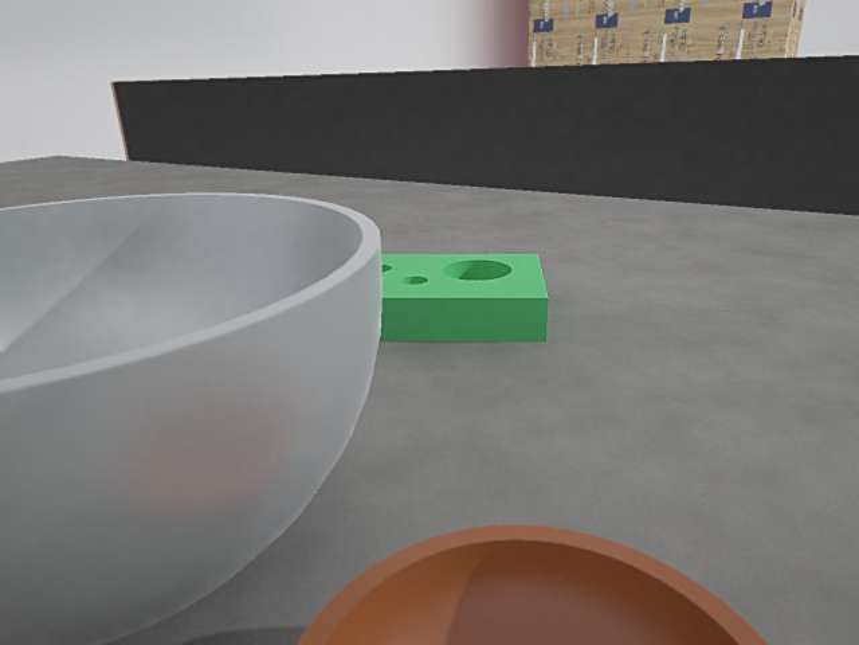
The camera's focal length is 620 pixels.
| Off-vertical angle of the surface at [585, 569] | 10 deg |
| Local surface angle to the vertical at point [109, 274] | 12 deg |
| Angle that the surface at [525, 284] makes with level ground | 0 deg |
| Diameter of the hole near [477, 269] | 3.8 cm |
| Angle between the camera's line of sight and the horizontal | 22 deg |
